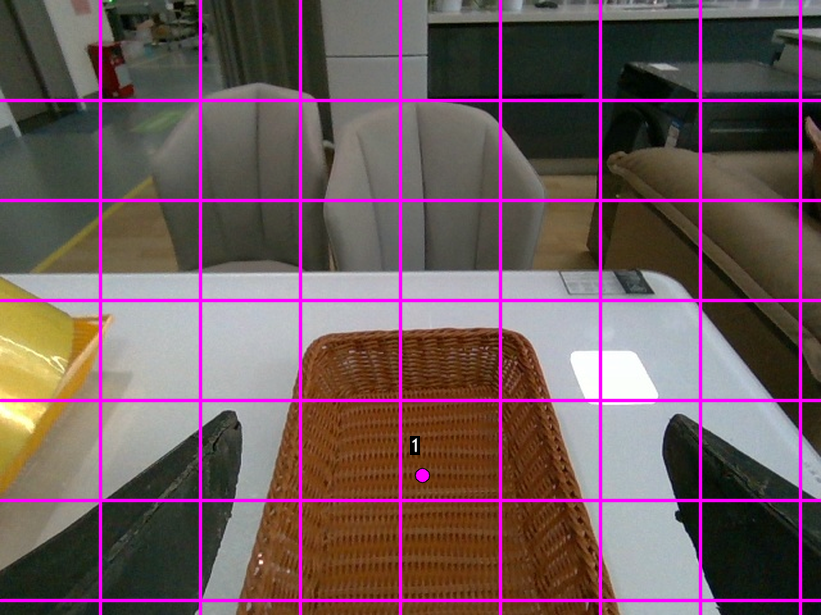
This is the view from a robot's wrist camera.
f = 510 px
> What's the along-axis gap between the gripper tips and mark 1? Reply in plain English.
Looks like 0.263 meters.
